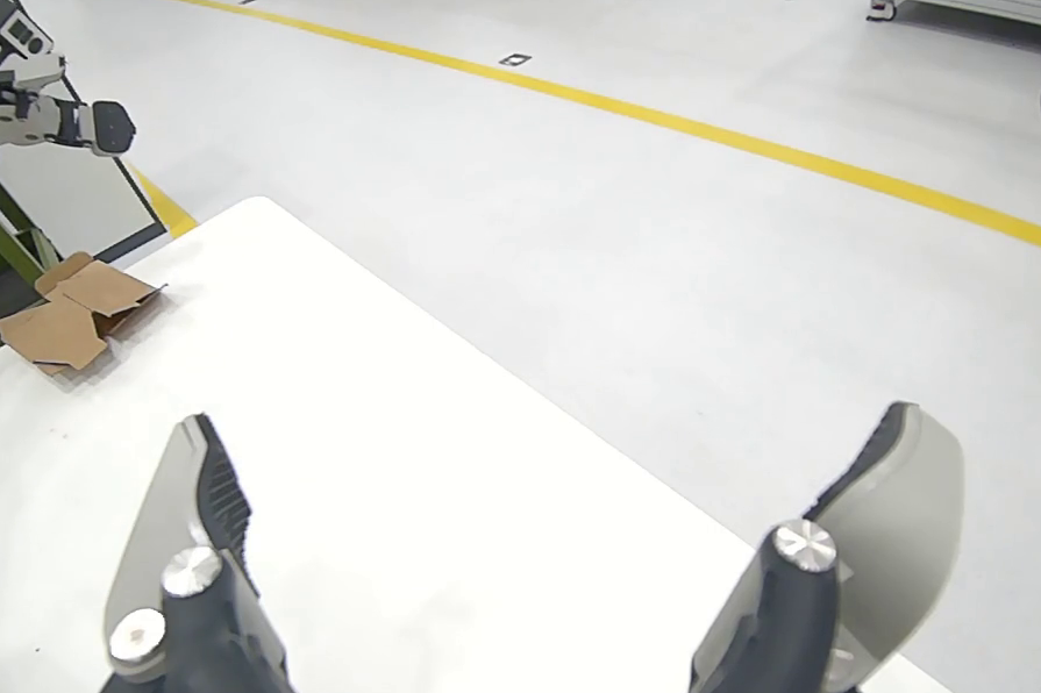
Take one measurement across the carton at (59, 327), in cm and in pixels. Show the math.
Real size ≈ 13.5 cm
Opposite edges: (28, 360), (115, 269)
Apparent size = √((115 - 28)² + (360 - 269)²) = 126 px
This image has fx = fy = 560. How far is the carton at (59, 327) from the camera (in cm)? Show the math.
Distance from the camera = focal length × real size / apparent size = 560 × 13.5 / 126 = 60.0 cm
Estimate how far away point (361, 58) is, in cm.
260.7
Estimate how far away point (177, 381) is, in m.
0.55
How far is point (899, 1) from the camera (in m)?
2.49
